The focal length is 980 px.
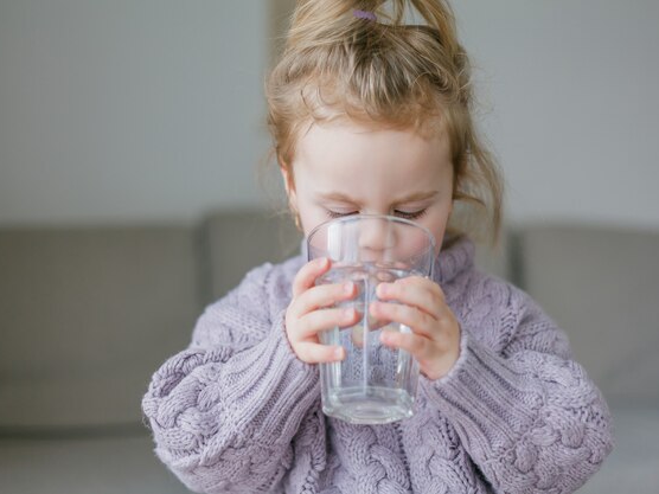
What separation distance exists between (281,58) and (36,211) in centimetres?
93

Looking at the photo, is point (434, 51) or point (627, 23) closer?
point (434, 51)

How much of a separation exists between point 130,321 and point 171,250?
6.4 inches

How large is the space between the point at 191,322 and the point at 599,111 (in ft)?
3.59

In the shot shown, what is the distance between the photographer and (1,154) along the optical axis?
194 centimetres

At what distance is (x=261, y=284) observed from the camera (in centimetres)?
122

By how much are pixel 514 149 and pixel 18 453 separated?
129cm

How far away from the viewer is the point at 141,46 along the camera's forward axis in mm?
2063

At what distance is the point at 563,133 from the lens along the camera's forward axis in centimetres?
228

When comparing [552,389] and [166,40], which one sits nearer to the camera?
[552,389]

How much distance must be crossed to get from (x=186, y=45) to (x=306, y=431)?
1231 millimetres

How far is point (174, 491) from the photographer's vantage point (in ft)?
4.77

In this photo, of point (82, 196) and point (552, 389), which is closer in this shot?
point (552, 389)

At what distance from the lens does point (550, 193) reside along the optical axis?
2281mm

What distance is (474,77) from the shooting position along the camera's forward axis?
4.21 ft

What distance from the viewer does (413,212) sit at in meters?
1.03

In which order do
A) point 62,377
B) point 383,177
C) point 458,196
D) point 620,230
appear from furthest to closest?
point 620,230 → point 62,377 → point 458,196 → point 383,177

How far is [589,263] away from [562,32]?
1.92 feet

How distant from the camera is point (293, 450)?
43.0 inches

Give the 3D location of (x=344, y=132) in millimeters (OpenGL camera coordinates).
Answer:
(15, 119, -1010)

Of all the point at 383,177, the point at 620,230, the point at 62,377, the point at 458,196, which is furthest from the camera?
the point at 620,230

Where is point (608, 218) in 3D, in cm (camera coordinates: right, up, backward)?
(65, 7, -225)

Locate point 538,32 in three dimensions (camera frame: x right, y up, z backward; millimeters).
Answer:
(493, 505, -2291)
